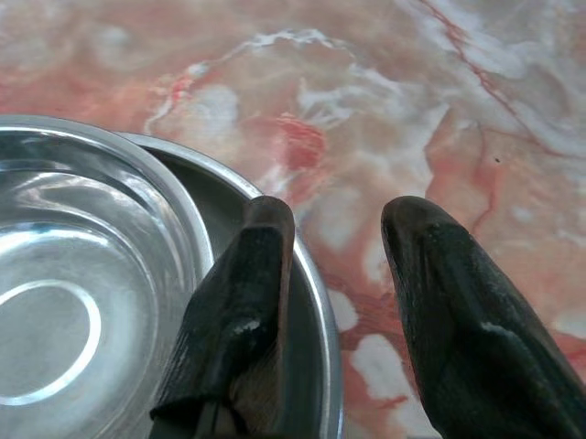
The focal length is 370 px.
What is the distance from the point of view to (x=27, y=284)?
0.443 ft

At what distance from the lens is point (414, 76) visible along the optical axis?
271mm

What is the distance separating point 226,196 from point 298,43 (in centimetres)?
16.1

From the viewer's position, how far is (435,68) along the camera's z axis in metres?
0.28

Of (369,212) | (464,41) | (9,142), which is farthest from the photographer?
(464,41)

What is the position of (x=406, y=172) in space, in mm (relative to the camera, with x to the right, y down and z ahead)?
(66, -25, 216)

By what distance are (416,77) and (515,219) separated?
0.13 meters

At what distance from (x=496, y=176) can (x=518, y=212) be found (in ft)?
0.09

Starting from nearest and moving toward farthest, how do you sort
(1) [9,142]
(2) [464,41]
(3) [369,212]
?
(1) [9,142]
(3) [369,212]
(2) [464,41]

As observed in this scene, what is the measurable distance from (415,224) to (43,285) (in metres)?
0.13

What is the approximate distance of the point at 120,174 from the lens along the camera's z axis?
0.416 feet

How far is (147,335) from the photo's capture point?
0.13m

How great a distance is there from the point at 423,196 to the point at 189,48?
18.2 centimetres

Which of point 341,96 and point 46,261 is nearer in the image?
point 46,261

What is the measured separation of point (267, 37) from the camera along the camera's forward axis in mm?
269

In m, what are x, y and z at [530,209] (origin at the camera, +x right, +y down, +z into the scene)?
(0.139, -0.004, 0.214)

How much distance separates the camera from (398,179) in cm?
21.2

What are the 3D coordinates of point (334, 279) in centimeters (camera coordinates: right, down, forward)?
(1.9, 2.9, 17.1)

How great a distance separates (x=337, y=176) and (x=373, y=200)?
0.02 metres

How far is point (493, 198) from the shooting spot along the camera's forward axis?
0.705ft

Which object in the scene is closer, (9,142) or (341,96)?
(9,142)

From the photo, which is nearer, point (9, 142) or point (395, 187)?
point (9, 142)

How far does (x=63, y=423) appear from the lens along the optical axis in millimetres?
119
